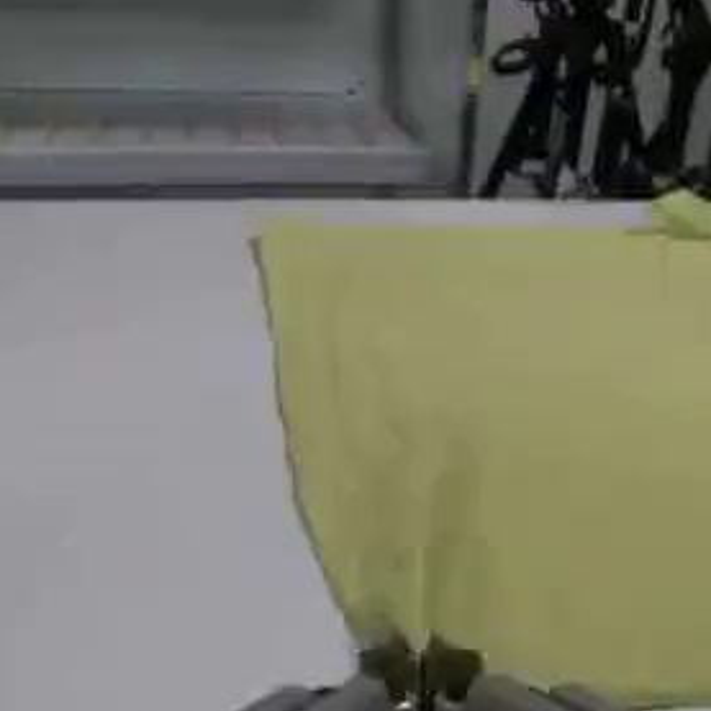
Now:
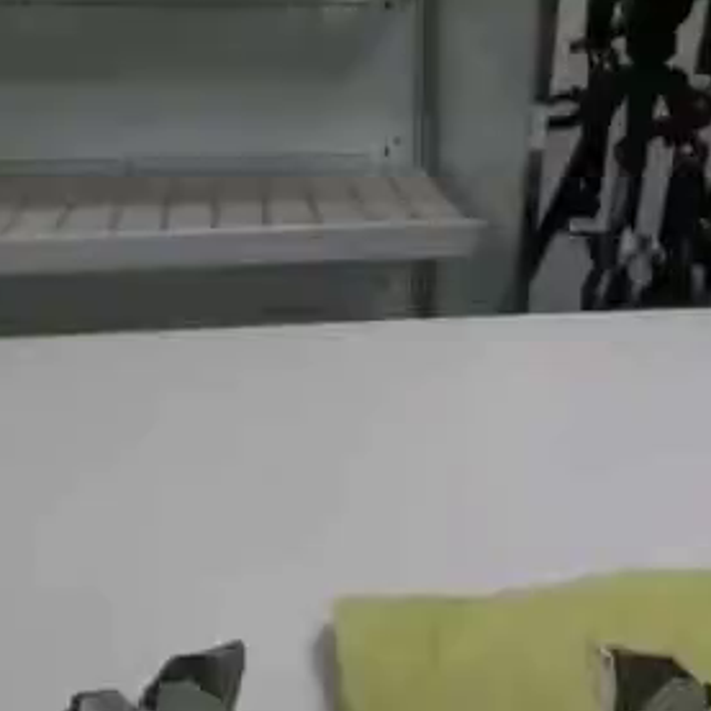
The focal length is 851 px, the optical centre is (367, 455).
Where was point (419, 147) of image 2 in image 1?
[381, 91]
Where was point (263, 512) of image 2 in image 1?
[202, 306]
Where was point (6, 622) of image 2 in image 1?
[8, 356]
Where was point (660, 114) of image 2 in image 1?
[599, 60]
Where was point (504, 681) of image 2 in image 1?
[360, 390]
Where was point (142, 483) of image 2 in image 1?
[111, 289]
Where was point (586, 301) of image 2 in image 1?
hidden
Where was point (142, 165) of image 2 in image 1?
[123, 96]
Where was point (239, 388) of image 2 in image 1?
[193, 238]
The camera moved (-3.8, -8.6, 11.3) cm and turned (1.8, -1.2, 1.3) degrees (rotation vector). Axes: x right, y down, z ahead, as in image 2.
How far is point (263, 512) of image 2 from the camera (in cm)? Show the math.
Match in image 1: (202, 306)
Lens distortion: small
With the camera's turn undone = (202, 306) rotated by (-1.8, 1.2, -1.3) degrees = (218, 337)
Disparity in y = 337 − 512 = -175 px
Pixels from centre = 337 − 455 = -118 px
Depth = (focal length × move down − pixels from centre × move ahead) / disparity = (851 × (-8.6) − (-118) × 11.3) / (-175) = (-7318.6 − (-1333.4)) / (-175) = -5985.2 / (-175) = 34.2 cm
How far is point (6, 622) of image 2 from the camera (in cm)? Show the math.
Match in image 1: (8, 356)
Lens distortion: small
With the camera's turn undone = (8, 356) rotated by (-1.8, 1.2, -1.3) degrees = (28, 392)
Disparity in y = 392 − 622 = -230 px
Pixels from centre = 392 − 455 = -63 px
Depth = (focal length × move down − pixels from centre × move ahead) / disparity = (851 × (-8.6) − (-63) × 11.3) / (-230) = (-7318.6 − (-711.9)) / (-230) = -6606.7 / (-230) = 28.7 cm
